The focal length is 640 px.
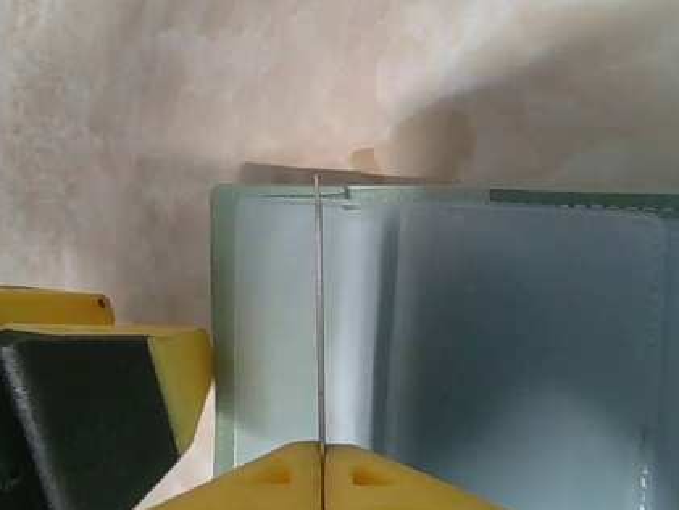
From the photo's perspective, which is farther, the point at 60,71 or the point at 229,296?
the point at 60,71

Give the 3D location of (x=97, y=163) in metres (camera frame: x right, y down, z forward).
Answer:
(-0.124, -0.047, 0.319)

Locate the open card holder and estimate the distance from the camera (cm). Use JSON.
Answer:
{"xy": [534, 359], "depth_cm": 11.3}

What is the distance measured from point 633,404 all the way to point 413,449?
2.01 inches

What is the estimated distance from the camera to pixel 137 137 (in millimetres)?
278

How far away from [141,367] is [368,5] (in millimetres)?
111

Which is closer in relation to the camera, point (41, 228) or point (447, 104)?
point (447, 104)

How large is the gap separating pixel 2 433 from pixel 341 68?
0.125m

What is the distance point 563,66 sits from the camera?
0.390ft

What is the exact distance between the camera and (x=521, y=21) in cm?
12.6

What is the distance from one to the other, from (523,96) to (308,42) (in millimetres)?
77

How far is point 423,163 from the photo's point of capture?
147 millimetres

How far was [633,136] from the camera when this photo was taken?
109 mm

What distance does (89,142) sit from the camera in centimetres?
32.8

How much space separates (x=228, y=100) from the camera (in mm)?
215

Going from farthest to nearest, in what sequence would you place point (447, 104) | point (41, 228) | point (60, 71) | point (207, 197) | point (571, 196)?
point (41, 228)
point (60, 71)
point (207, 197)
point (447, 104)
point (571, 196)

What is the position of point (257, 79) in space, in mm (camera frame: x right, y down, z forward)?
(-26, -56, 202)

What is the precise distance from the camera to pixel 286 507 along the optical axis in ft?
0.238
